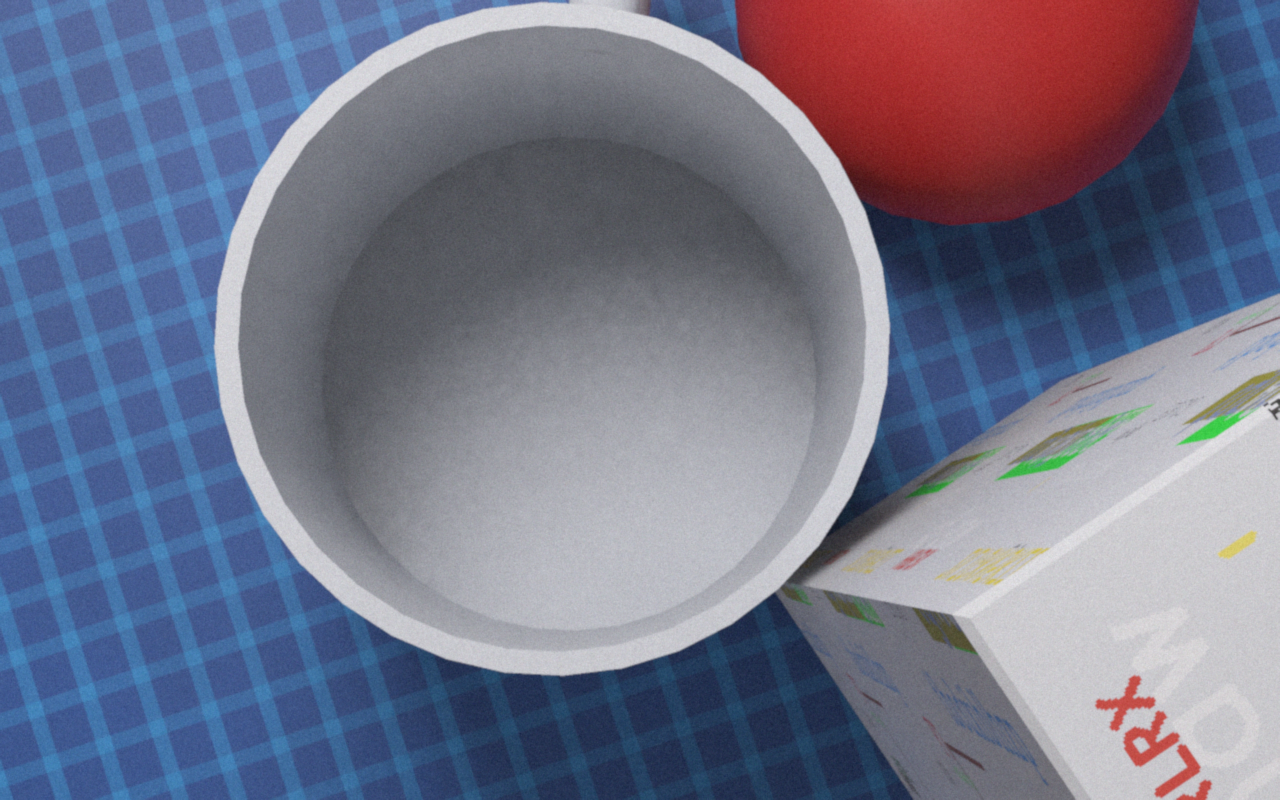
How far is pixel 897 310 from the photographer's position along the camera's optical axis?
444 mm

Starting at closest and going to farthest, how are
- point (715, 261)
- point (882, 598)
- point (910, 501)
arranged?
1. point (882, 598)
2. point (910, 501)
3. point (715, 261)

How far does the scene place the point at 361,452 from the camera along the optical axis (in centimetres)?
43.8

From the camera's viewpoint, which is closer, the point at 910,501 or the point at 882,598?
the point at 882,598

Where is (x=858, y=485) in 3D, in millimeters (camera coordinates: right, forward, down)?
(36, 442, 14)

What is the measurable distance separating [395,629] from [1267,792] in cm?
17.6

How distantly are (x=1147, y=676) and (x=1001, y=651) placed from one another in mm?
10

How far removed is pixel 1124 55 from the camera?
1.274 feet

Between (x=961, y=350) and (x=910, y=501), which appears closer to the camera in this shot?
(x=910, y=501)

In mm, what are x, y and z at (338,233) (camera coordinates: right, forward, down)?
(-46, 409, -25)

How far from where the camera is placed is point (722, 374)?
43.9 cm

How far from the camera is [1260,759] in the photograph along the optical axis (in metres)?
0.184

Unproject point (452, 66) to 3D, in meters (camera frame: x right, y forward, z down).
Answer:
(-0.025, 0.363, -0.045)

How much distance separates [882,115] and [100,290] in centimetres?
13.7

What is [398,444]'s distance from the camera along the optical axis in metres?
0.438

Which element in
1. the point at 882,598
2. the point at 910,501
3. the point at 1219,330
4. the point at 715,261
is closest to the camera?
the point at 882,598

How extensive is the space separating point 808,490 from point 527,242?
7.8 centimetres

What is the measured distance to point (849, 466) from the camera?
34.4 cm

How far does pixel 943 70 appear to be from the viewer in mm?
384

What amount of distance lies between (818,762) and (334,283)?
11.1 cm

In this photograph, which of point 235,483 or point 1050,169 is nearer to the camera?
point 1050,169

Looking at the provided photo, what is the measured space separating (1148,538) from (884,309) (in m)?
0.162

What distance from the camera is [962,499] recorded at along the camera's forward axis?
30.4 centimetres
